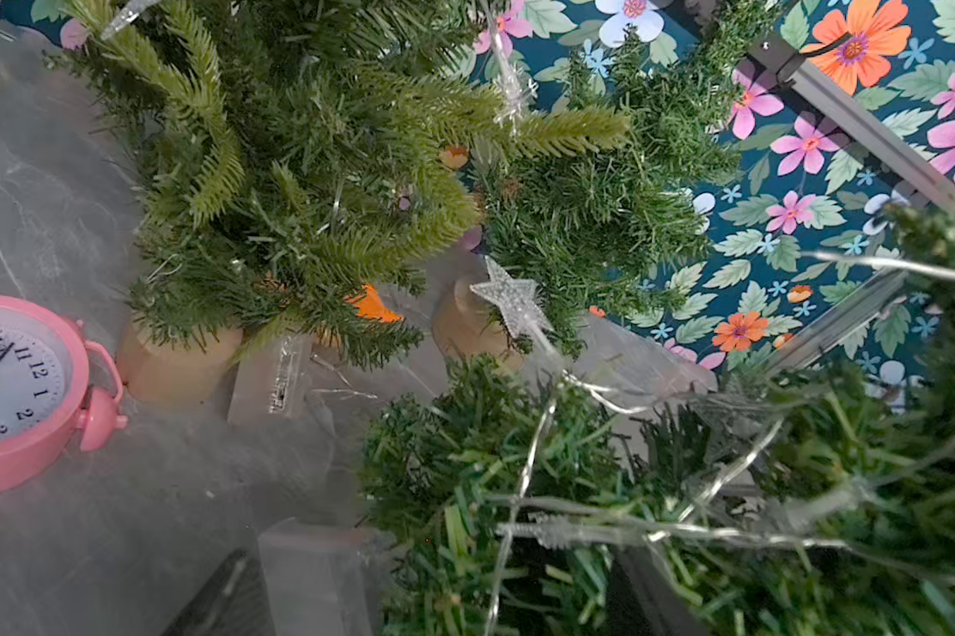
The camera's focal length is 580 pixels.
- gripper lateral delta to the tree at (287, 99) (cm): 7 left
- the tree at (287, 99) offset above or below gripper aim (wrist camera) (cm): 3 up
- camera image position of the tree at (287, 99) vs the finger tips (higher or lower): higher
